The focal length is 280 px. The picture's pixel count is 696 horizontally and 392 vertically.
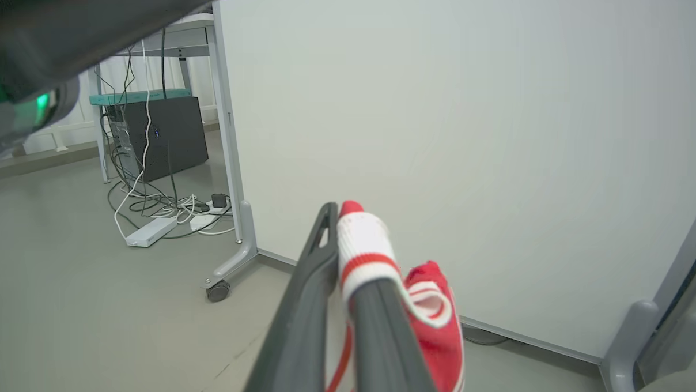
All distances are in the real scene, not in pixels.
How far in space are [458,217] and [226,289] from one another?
66.8 cm

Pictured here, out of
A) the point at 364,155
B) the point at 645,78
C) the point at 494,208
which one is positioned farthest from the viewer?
the point at 364,155

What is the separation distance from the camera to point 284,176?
0.765 meters

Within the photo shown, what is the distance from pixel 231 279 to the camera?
899 millimetres

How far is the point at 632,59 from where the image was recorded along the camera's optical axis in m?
0.393

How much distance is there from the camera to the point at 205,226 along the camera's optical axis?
1190 millimetres

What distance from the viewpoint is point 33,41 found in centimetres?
5.6

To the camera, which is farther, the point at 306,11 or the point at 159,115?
the point at 159,115

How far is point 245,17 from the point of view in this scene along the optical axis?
643 mm

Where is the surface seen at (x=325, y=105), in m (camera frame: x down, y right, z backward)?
(-0.205, -0.052, -0.637)

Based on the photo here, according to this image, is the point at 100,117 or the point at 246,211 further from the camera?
the point at 100,117

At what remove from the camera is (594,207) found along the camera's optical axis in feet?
1.582

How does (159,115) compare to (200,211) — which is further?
(159,115)

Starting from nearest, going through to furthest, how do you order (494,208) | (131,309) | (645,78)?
(645,78), (494,208), (131,309)

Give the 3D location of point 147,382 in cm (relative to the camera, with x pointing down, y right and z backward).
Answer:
(40.8, -43.8, -58.7)

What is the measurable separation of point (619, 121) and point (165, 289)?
1.149 metres

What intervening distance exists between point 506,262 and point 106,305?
1068mm

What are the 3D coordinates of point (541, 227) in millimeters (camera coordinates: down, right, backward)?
(59, 365, -532)

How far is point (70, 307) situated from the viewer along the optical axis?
774 mm

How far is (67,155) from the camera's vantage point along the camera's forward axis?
2066mm

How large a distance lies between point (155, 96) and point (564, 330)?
2068mm

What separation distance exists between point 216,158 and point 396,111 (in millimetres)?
1977

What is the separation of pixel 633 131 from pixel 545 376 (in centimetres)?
54.3
